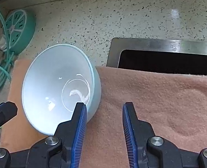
From where the picture was taken, the spot at pixel 11,123 is about twenty-nine centimetres away.
From where the picture was taken, the bowl located at 61,87 is about twenty-three centimetres away.
From where the picture was taken, the spot at pixel 119,75 is about twenty-three centimetres away.
From where the picture was taken, the spot at pixel 4,68 is about thirty-six centimetres away.
